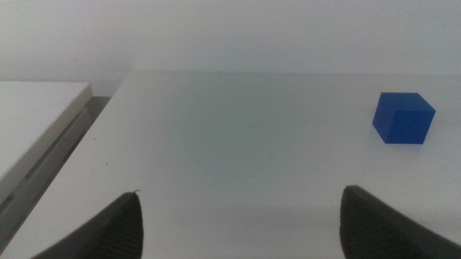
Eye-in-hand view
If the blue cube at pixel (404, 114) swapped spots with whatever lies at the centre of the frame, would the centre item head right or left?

right

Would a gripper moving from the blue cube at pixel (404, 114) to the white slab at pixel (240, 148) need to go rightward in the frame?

no

